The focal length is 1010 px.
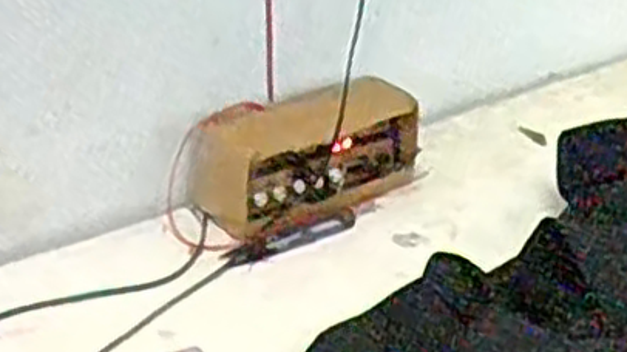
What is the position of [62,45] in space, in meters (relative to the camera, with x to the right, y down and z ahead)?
(-0.175, -0.091, 0.734)

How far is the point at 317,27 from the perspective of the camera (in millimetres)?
829

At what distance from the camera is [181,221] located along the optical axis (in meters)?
0.80

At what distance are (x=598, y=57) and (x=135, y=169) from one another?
578 mm

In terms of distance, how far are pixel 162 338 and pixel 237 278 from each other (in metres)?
0.07

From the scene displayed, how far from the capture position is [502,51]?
3.428 feet

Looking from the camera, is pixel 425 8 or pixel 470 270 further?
pixel 425 8

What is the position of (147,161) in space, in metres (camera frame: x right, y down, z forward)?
(-0.130, -0.011, 0.816)

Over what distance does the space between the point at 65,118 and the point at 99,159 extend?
0.05 meters

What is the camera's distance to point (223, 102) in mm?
833

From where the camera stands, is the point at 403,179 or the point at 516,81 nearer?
the point at 403,179

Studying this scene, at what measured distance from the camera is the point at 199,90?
0.82 m

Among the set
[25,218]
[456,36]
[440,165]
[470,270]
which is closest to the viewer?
[470,270]

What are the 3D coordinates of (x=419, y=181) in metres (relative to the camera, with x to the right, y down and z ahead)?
(0.089, 0.005, 0.849)

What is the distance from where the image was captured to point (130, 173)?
81.2 centimetres

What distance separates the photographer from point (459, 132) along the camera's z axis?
943mm

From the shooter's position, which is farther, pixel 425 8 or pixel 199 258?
pixel 425 8

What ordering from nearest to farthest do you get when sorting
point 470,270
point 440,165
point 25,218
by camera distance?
point 470,270, point 25,218, point 440,165

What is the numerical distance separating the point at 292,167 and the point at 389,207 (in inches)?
3.52

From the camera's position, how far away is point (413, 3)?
934 mm

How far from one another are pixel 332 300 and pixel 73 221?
22.1 centimetres

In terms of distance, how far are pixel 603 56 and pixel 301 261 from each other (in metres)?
0.55

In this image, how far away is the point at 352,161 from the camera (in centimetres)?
82.7
